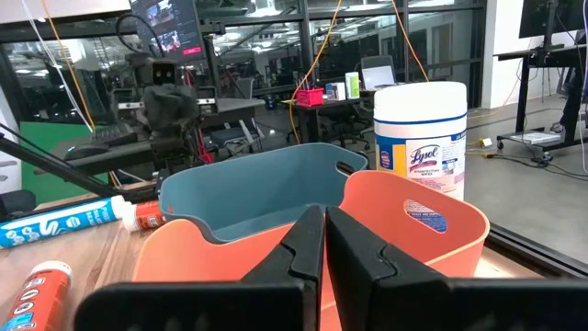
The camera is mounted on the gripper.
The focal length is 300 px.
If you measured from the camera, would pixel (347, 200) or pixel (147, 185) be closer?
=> pixel (347, 200)
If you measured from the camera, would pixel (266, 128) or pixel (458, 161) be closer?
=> pixel (458, 161)
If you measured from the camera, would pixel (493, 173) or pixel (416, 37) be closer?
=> pixel (493, 173)
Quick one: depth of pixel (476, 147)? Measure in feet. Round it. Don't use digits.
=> twelve feet
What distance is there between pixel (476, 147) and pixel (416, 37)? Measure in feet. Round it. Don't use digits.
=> seven feet
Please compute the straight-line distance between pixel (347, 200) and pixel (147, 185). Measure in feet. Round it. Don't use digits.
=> two feet
